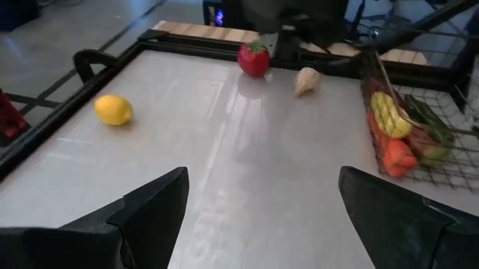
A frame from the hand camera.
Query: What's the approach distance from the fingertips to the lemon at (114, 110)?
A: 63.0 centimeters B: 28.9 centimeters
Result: B
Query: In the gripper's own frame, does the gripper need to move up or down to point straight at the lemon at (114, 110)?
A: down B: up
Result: A
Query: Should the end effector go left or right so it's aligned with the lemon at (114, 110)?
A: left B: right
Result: A
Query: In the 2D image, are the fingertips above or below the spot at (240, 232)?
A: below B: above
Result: B
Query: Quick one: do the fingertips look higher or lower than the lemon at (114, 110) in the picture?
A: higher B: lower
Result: B
